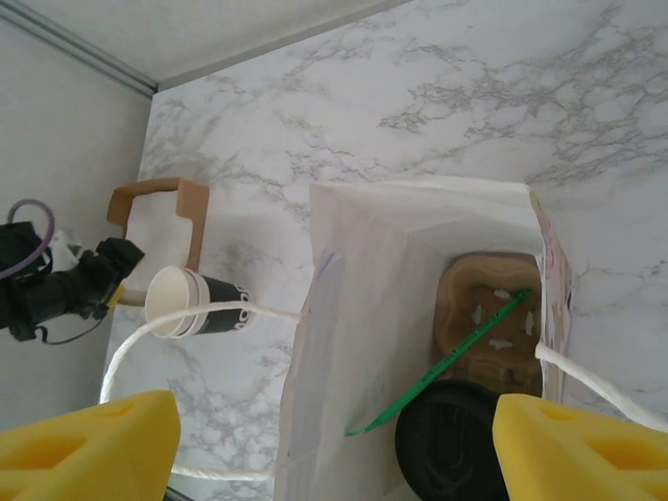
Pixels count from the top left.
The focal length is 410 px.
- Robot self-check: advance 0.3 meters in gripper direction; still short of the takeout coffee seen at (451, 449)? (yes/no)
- No
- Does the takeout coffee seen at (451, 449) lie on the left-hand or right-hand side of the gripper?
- Right
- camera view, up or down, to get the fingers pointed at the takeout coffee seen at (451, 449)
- Down
